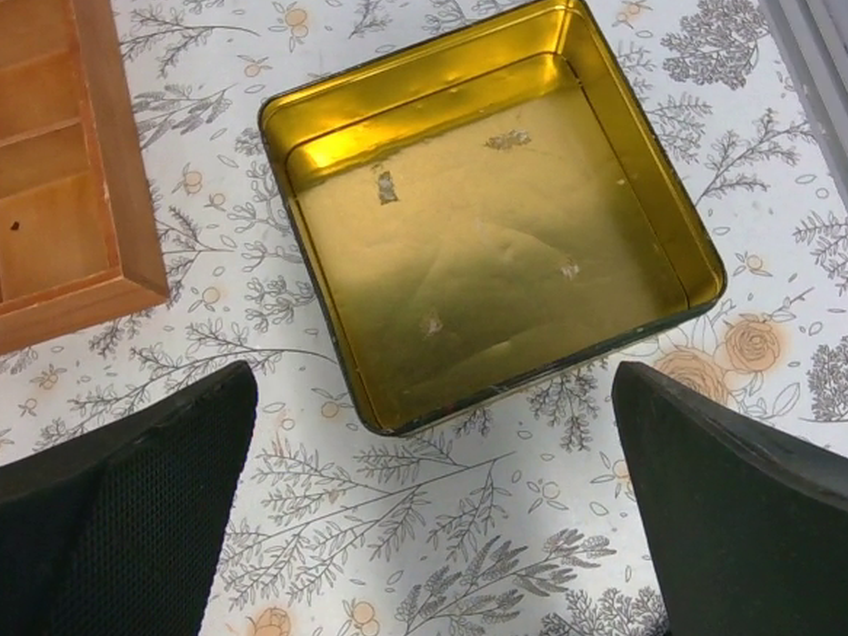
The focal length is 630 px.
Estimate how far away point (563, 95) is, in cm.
34.7
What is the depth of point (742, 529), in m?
0.087
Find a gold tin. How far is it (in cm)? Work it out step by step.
Pixel: (508, 248)
Opposite edges: (313, 275), (658, 142)
Span in the image = sqrt((658 - 313)^2 + (275 - 142)^2) = 370 px
Physical span ≈ 18.1 cm
Depth = focal length * physical span / span in the image = 630 * 18.1 / 370 = 30.8 cm
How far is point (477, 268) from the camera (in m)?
0.326
